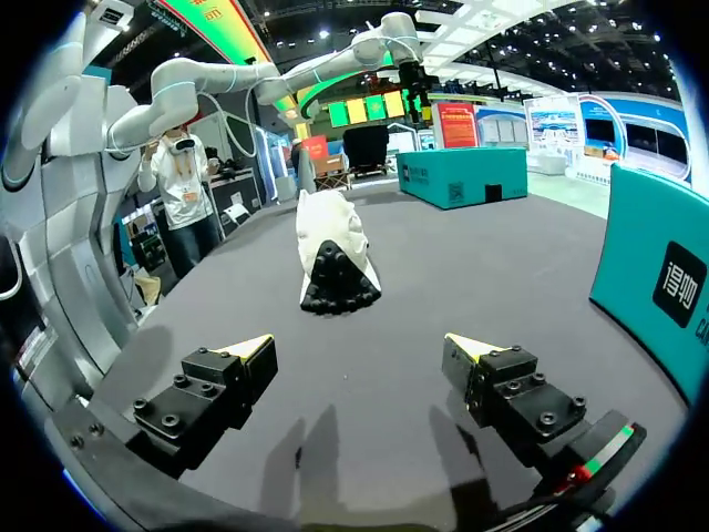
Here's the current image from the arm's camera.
(1) How much more distant from the viewpoint is the surface at [361, 136] than the surface at [191, 125] in mm?
Solution: 2157 millimetres
(2) the surface at [378, 319] or the surface at [525, 187] nearer to camera
Solution: the surface at [378, 319]
(3) Find the difference in distance from the camera, the surface at [464, 253] versus the surface at [494, 403]. (Unit: mm)
Solution: 264 millimetres
(4) how far between the surface at [464, 253] and the surface at [494, 403]
(Unit: mm)
Solution: 290 millimetres
